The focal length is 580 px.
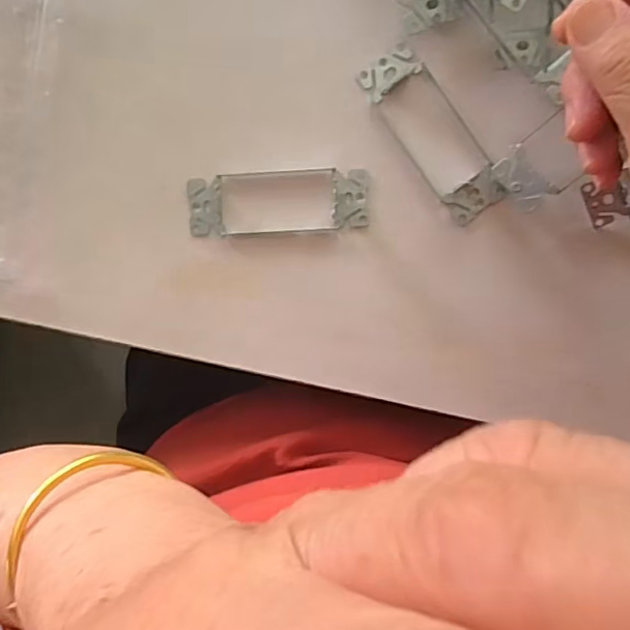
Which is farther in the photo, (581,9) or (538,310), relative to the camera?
(538,310)

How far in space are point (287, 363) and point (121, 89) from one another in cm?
18.9

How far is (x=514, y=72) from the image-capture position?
32.3 cm

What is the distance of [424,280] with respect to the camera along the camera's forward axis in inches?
13.61

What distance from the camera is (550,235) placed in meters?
0.337

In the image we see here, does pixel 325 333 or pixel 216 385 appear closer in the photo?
pixel 325 333

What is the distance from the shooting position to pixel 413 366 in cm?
35.4

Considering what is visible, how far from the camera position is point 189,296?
353 millimetres

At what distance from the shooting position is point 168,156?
1.123 feet

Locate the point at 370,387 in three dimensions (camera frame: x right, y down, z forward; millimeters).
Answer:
(33, 44, 353)

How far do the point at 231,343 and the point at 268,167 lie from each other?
4.28 inches

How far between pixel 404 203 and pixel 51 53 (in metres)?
0.222

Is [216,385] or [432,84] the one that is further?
[216,385]

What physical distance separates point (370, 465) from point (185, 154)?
22.4cm

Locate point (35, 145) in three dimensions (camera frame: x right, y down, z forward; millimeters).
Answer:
(-166, -101, 340)

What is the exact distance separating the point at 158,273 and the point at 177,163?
67 millimetres

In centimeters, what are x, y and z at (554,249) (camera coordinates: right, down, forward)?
(13.8, -3.8, 33.7)

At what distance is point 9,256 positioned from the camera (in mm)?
350

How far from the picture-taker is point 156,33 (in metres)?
0.339

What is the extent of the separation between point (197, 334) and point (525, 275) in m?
0.200

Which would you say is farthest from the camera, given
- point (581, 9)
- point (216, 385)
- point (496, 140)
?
point (216, 385)

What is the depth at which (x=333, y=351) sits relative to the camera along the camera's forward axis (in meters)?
0.352

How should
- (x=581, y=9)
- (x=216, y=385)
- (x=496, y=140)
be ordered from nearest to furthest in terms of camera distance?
1. (x=581, y=9)
2. (x=496, y=140)
3. (x=216, y=385)
